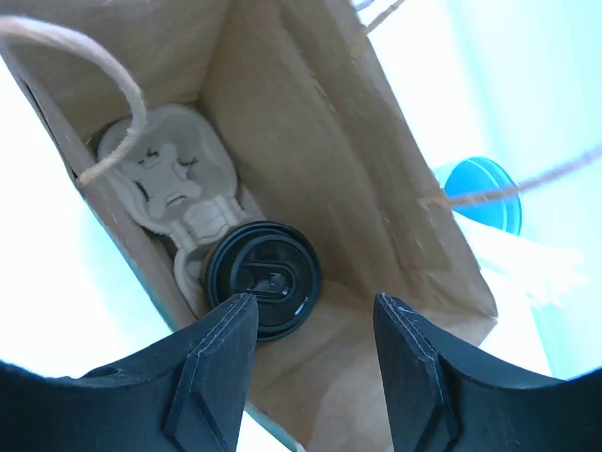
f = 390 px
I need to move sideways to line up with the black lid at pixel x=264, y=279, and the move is 3.5 centimetres left.
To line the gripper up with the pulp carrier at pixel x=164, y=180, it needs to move 14.3 centimetres left.
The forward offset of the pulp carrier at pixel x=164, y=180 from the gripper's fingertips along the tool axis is 20.4 centimetres.
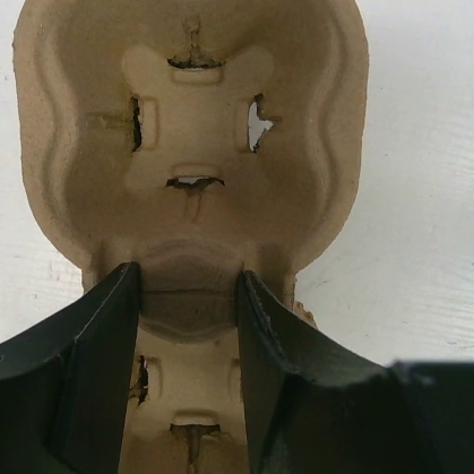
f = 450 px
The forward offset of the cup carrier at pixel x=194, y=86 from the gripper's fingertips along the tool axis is 6.6 centimetres.
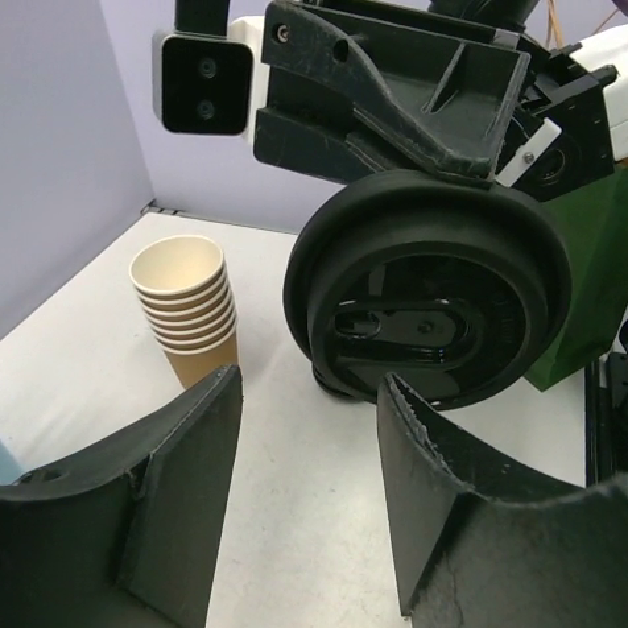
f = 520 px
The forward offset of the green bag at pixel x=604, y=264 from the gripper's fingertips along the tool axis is 24.6 centimetres.
